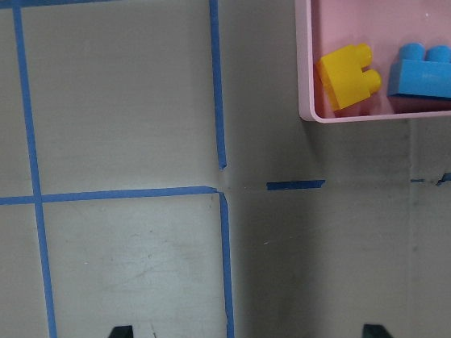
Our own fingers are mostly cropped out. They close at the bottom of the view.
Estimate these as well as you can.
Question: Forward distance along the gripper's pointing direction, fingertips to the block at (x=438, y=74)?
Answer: 28.3 cm

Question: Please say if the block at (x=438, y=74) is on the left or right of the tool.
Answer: right

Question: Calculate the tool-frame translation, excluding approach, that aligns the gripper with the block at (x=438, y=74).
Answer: right 23.1 cm / up 16.3 cm

